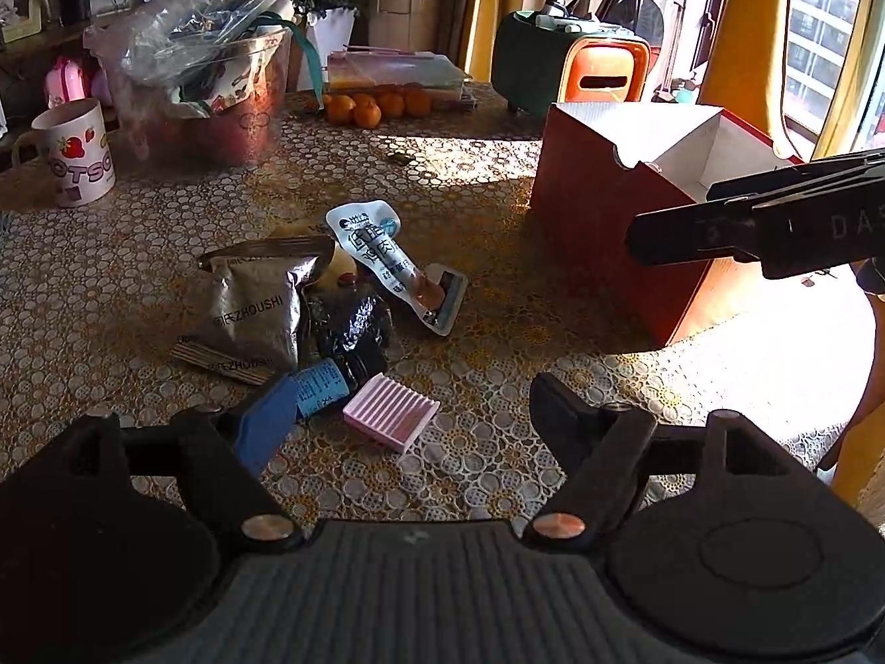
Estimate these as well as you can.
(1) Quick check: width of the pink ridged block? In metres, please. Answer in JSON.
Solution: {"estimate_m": 0.046}
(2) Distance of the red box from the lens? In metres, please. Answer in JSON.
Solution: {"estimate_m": 0.377}
